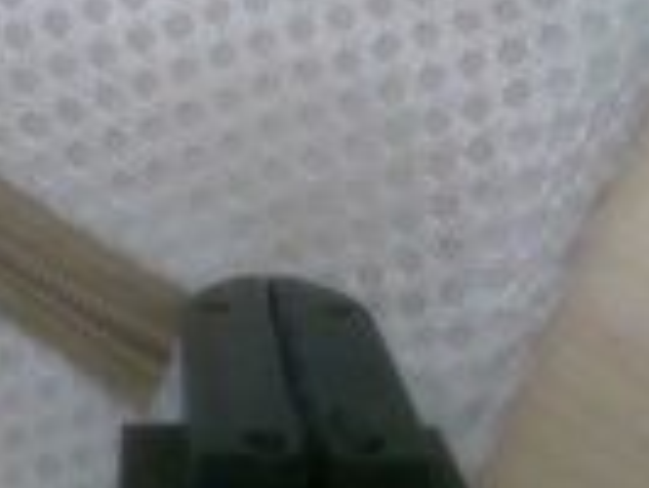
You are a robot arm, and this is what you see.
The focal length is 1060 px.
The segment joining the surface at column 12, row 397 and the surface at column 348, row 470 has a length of 5.4cm.
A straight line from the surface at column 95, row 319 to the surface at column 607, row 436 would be 5.4cm long.
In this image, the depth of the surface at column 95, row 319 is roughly 11.1cm.
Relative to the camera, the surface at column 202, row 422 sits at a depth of 7.4cm.
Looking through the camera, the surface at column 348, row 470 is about 7.0cm away.
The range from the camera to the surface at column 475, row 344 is 11.1cm.
